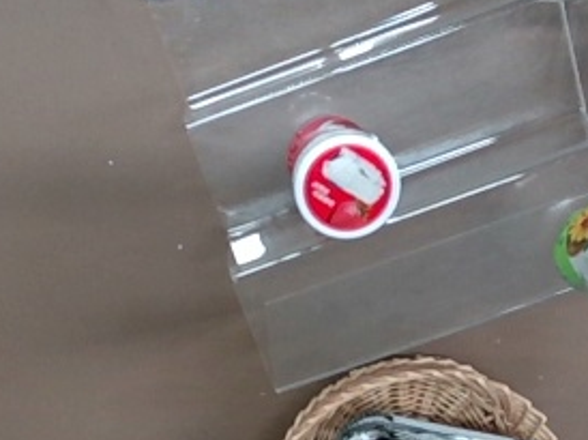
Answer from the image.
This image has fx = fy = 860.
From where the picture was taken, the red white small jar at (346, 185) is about 0.42 metres away.
